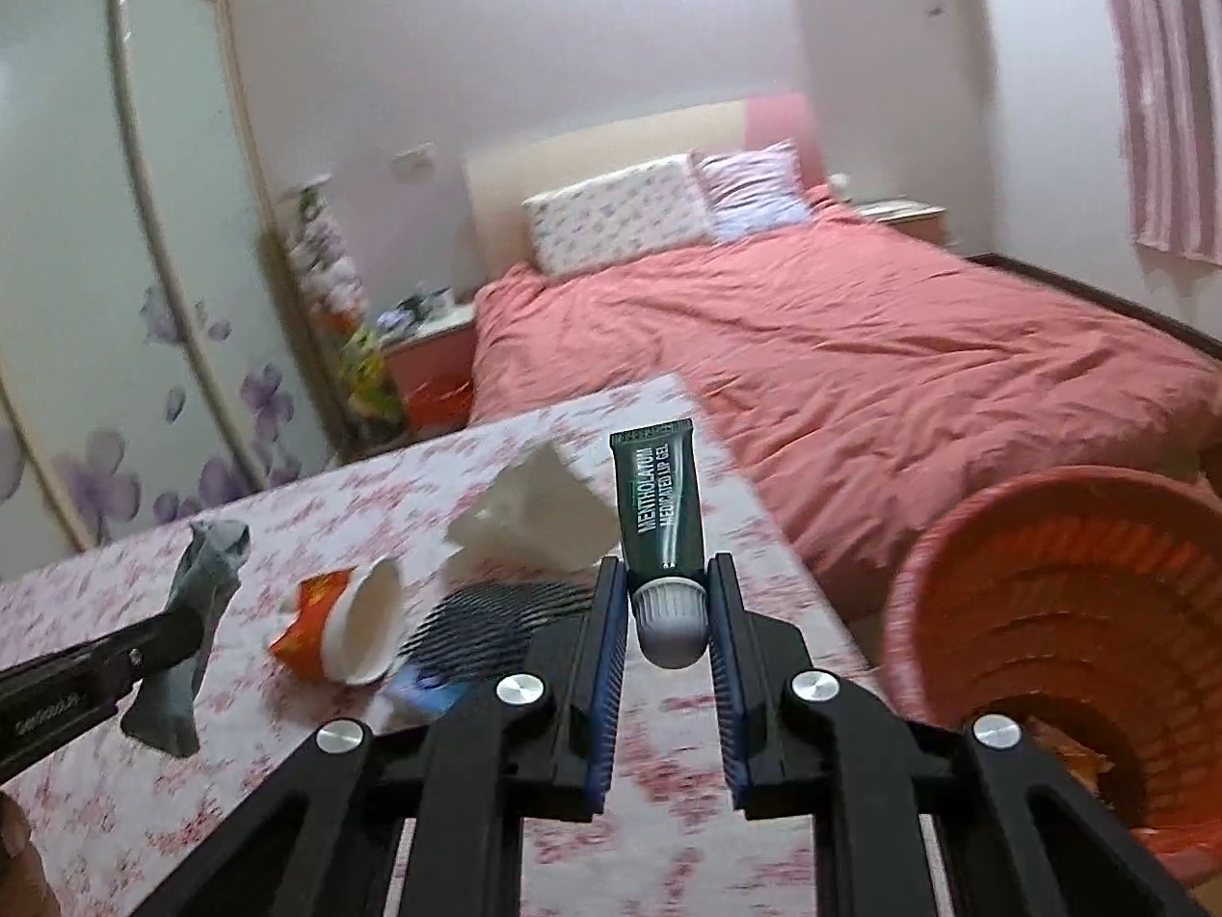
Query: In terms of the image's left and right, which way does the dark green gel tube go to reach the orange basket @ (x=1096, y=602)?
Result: right
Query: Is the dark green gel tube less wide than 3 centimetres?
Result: yes
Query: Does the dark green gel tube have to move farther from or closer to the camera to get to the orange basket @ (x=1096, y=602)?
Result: farther
